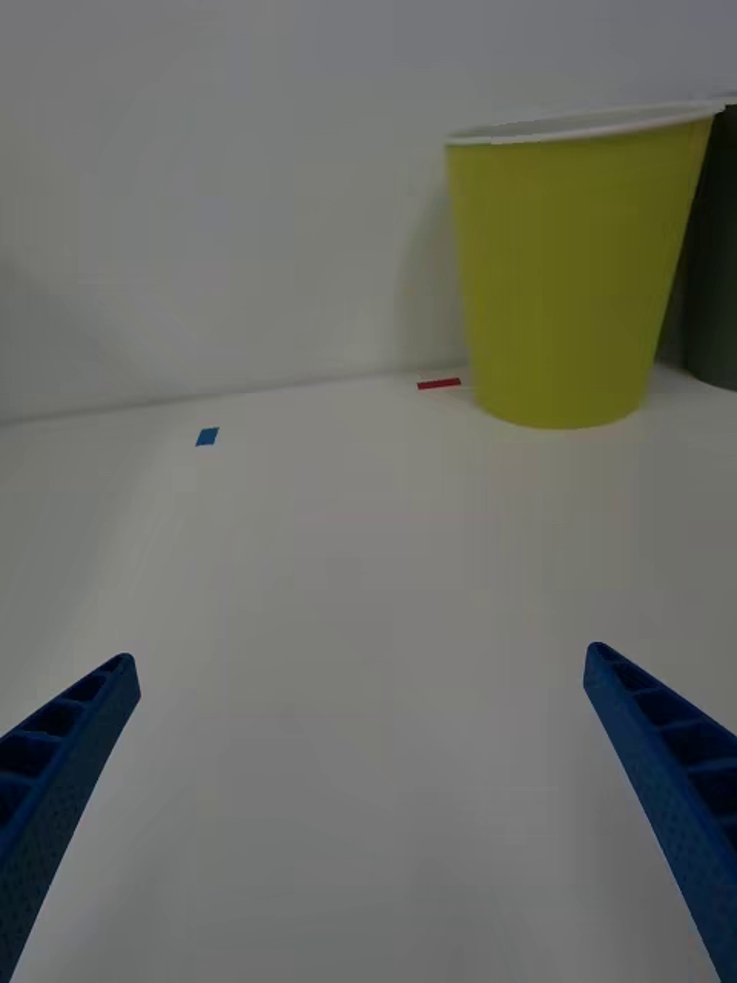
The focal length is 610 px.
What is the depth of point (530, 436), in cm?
52.0
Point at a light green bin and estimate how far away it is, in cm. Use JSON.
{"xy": [575, 277], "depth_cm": 44.3}
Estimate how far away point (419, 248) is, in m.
0.605
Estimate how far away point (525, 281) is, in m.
0.454
